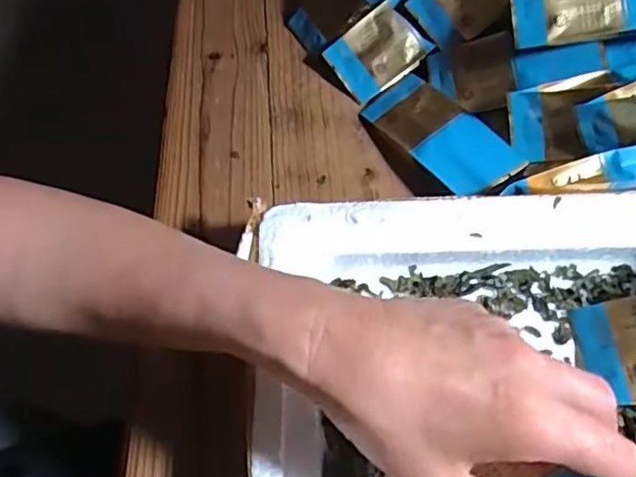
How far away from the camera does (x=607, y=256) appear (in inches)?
14.35

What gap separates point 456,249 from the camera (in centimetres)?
35.5

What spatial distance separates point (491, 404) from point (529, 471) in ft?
0.215

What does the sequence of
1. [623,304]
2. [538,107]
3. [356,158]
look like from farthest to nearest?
[356,158], [538,107], [623,304]

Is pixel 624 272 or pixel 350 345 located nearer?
pixel 350 345

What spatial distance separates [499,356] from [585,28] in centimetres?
26.0

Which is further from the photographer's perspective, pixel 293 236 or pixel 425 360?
pixel 293 236

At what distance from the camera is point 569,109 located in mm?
390

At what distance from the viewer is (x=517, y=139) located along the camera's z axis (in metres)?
0.407

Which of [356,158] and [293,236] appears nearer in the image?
[293,236]

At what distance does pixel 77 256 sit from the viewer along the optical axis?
10.33 inches

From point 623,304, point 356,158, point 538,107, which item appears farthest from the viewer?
point 356,158

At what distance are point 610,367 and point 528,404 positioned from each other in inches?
4.86

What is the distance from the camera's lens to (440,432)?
229 mm

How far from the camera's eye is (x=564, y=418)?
9.12 inches

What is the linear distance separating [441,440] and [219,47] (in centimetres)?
38.5

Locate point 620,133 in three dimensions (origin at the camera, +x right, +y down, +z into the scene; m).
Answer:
(0.195, -0.068, 0.370)

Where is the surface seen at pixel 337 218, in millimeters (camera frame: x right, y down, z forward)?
(12, -13, 355)

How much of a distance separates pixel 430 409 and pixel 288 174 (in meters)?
0.243

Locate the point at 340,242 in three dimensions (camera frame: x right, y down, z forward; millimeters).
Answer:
(13, 1, 353)

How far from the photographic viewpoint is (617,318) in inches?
13.24

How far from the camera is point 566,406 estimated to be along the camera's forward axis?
0.768 feet
